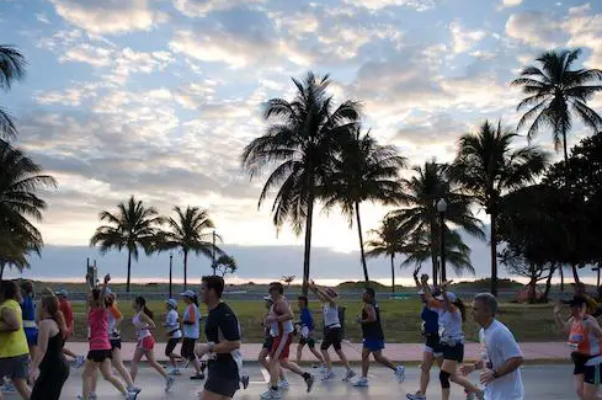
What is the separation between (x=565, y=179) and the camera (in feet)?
142

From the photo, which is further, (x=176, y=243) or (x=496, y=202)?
(x=176, y=243)

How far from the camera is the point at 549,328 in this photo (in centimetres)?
2264

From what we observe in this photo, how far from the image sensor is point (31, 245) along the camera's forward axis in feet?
135

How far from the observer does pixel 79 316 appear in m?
24.7

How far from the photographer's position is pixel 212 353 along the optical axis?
5.74 meters

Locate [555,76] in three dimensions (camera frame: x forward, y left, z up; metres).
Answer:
(40.28, -16.47, 7.96)

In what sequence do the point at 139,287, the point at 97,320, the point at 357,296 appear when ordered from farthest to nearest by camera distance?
the point at 139,287, the point at 357,296, the point at 97,320

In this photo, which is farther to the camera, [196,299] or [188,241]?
[188,241]

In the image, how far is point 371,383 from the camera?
1158 cm

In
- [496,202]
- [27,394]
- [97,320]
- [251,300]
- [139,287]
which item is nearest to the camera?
[27,394]

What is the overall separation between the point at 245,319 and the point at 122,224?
1446 inches

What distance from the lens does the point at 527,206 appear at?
117 ft

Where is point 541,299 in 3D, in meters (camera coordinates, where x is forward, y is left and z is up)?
(43.05, -16.82, -7.03)

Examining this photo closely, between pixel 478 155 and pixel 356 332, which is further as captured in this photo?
pixel 478 155

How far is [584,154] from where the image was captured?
44368 mm

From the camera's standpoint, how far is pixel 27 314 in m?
9.48

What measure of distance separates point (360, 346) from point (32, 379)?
10.5 m

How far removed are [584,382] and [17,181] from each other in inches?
1484

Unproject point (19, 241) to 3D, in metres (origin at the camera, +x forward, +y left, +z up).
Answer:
(38.63, 18.57, -2.75)

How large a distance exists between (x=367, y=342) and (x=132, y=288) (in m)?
66.2

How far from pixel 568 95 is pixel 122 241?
39.9 metres

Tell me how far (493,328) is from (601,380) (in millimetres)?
3209
